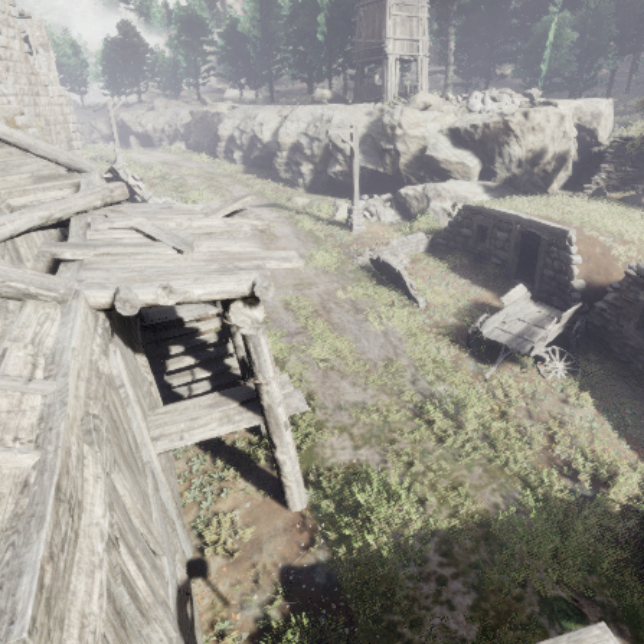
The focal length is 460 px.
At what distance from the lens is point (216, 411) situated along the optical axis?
27.7 feet

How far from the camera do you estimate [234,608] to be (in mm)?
7922

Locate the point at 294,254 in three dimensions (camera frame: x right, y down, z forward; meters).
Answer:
(-0.47, -1.22, 8.07)

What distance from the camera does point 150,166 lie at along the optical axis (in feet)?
113

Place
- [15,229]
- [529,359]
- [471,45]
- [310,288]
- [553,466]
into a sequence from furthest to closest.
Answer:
[471,45] → [310,288] → [529,359] → [553,466] → [15,229]

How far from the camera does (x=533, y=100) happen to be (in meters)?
25.3

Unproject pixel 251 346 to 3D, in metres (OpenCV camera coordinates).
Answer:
(-1.10, 0.35, 7.42)

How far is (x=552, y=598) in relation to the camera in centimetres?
786

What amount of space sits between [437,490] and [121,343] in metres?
6.64

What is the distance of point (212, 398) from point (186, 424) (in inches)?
26.7

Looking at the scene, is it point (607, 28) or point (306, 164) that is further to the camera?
point (607, 28)

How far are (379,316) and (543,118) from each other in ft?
46.2

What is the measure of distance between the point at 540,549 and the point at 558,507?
115 cm

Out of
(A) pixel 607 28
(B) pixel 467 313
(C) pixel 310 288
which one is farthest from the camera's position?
(A) pixel 607 28

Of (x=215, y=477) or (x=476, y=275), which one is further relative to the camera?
(x=476, y=275)

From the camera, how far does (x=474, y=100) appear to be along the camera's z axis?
2318cm

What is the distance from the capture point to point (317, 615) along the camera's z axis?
783 centimetres

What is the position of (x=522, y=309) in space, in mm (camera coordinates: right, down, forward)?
(6126, -442, 13888)

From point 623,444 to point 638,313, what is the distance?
391cm

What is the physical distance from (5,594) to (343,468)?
7.82 metres

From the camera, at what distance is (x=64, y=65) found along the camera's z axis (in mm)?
71551

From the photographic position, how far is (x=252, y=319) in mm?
7436
